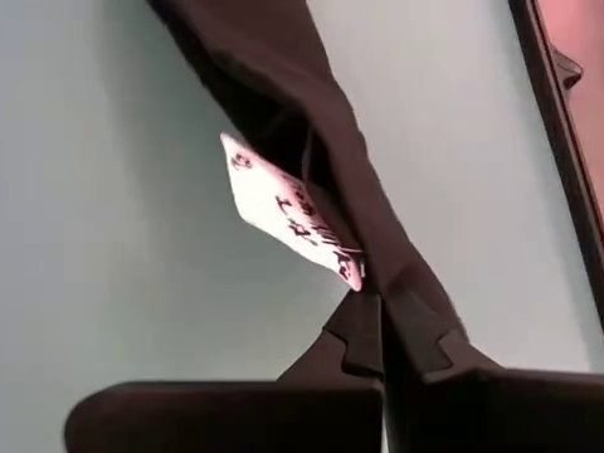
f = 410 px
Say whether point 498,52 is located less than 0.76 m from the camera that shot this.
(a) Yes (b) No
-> a
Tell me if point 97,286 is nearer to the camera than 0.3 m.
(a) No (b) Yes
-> b
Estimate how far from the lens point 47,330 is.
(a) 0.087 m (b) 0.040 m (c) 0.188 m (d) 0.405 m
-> c
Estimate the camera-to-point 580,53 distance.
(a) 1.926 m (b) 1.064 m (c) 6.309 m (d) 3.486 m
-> a
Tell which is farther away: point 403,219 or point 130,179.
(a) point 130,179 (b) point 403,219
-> b
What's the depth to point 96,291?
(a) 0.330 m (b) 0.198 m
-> b
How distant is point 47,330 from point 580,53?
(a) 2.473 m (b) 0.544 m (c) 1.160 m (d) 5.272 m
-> a
